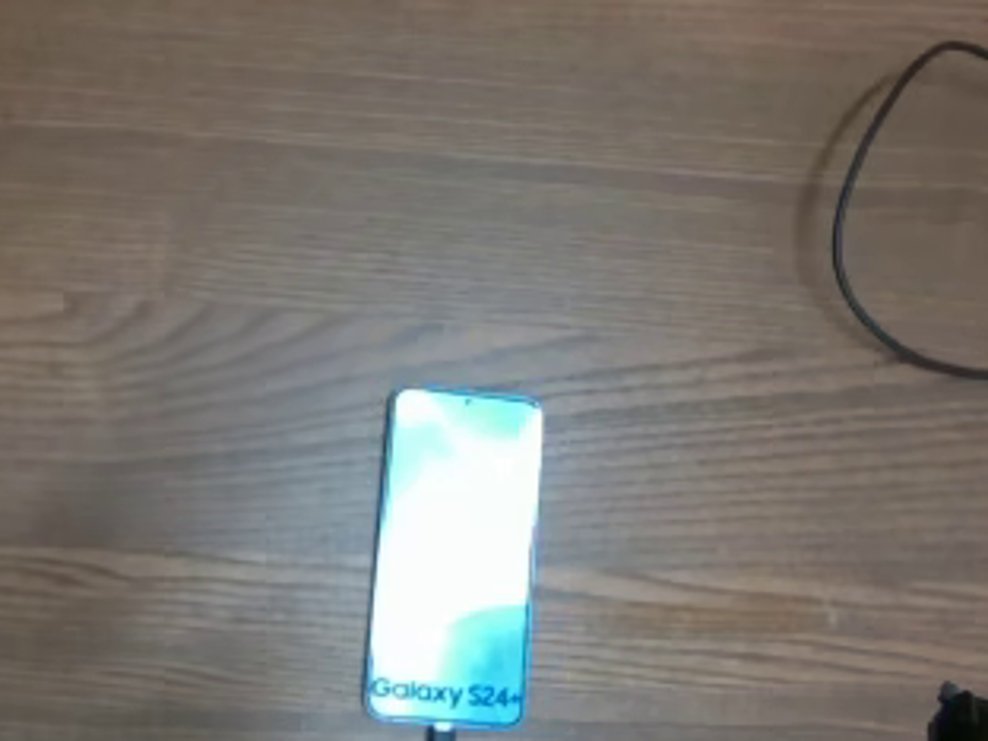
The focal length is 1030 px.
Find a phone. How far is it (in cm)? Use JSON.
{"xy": [454, 546], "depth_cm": 49.5}
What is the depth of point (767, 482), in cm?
52.9
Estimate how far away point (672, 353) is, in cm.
53.7
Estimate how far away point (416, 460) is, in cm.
50.1
